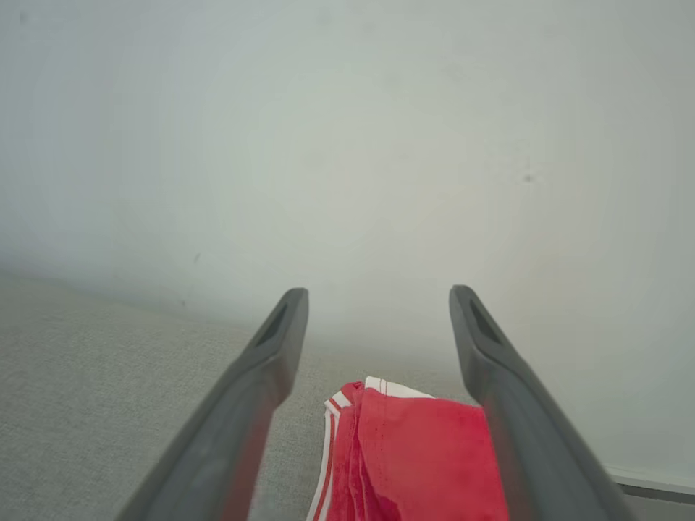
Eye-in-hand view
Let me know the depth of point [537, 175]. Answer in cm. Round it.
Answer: 38
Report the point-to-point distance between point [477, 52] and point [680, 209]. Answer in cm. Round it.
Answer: 29
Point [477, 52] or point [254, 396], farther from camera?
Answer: point [477, 52]
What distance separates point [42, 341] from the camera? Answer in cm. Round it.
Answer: 34
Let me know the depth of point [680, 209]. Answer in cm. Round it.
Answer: 36
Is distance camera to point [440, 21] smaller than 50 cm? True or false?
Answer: True
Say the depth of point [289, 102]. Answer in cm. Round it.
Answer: 40
